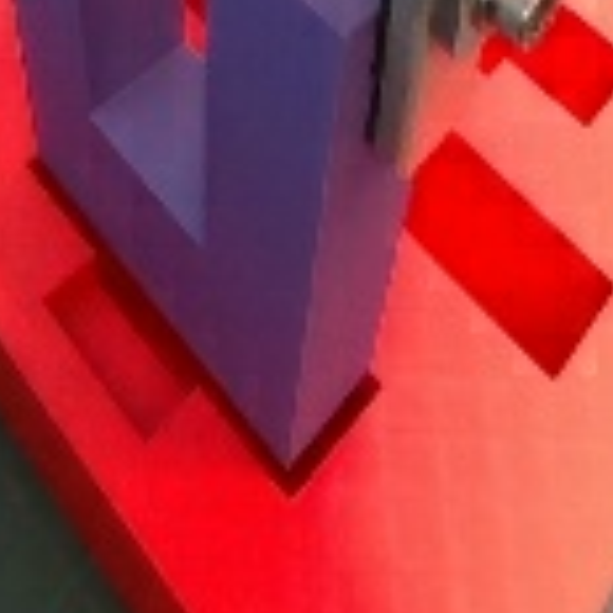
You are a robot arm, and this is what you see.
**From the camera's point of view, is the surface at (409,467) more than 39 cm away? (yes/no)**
no

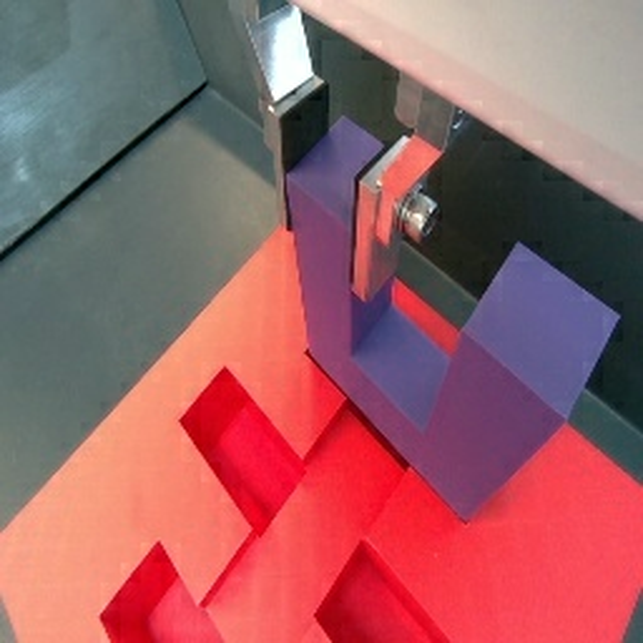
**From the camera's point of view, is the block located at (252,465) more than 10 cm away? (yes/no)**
yes

